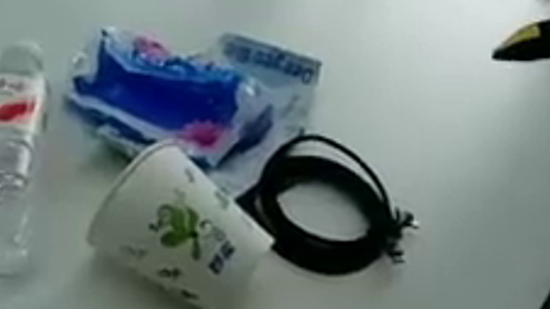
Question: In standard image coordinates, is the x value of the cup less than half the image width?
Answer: Yes.

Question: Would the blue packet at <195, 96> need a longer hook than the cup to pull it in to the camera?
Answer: Yes.

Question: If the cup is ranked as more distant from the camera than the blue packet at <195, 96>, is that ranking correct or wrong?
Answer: Wrong.

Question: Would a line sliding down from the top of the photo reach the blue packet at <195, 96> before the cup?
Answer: Yes.

